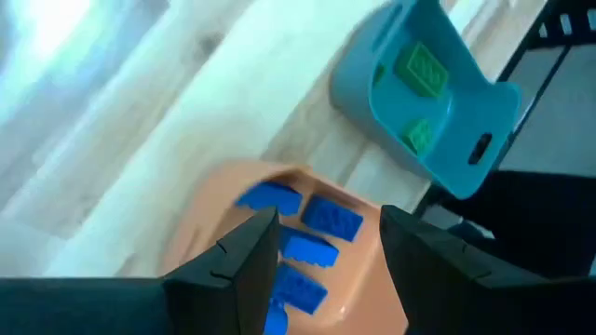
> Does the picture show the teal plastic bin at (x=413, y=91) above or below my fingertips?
above
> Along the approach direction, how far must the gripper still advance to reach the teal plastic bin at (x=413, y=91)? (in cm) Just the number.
26.6
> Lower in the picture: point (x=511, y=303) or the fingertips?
point (x=511, y=303)
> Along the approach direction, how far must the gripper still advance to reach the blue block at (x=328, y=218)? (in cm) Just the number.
17.9
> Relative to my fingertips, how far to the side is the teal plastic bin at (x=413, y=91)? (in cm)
12.0 to the right
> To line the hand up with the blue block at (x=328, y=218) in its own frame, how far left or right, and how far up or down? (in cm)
1.7 to the right / 9.6 down
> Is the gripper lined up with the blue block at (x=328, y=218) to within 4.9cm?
nope
